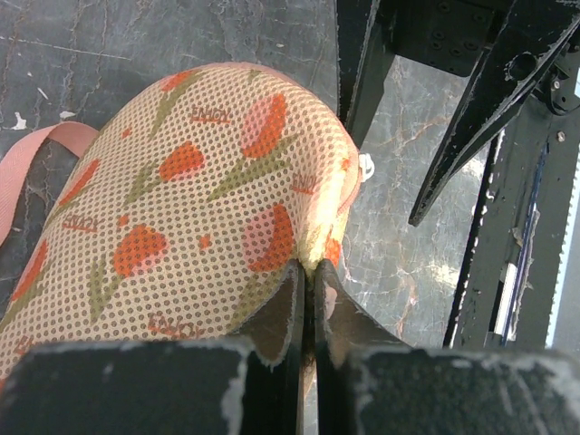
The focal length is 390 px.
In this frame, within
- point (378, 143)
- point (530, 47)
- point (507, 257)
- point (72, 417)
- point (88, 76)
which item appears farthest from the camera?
point (507, 257)

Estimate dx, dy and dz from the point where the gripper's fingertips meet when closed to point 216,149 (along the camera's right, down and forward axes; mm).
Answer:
(-39, -47, 16)

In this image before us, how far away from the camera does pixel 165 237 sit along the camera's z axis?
0.158m

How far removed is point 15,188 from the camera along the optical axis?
23.9cm

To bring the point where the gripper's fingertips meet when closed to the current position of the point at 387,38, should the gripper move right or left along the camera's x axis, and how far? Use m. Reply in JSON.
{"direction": "right", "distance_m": 0.033}

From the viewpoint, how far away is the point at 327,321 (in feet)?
0.285

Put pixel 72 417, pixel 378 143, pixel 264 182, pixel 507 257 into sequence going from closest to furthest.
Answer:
1. pixel 72 417
2. pixel 264 182
3. pixel 378 143
4. pixel 507 257

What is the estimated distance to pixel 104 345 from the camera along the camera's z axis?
3.5cm

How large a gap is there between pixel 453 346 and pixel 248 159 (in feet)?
0.911

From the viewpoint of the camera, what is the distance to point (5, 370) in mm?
154

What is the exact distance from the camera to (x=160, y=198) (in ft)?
0.538

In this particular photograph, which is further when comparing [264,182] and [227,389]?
[264,182]

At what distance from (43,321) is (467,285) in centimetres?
32.2

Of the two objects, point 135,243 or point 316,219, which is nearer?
point 316,219

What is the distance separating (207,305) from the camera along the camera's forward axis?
15.1 cm

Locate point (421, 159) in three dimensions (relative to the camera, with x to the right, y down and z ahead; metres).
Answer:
(0.118, -0.052, 0.344)

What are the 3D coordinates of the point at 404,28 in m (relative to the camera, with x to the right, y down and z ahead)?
(0.053, -0.088, 0.179)

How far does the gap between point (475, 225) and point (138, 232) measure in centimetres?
30.9

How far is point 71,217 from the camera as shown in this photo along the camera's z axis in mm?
172

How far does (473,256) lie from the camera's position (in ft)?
1.163

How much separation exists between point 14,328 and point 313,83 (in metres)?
0.250

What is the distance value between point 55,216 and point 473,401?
7.44 inches

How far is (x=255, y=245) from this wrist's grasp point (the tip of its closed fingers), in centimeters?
2.4

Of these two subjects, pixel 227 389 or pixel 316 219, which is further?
pixel 316 219

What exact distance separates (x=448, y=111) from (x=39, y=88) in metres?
0.323

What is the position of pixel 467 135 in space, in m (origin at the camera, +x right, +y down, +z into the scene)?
(0.068, -0.031, 0.146)

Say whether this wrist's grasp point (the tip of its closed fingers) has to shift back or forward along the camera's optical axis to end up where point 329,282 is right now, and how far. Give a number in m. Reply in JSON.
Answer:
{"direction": "back", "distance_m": 0.035}
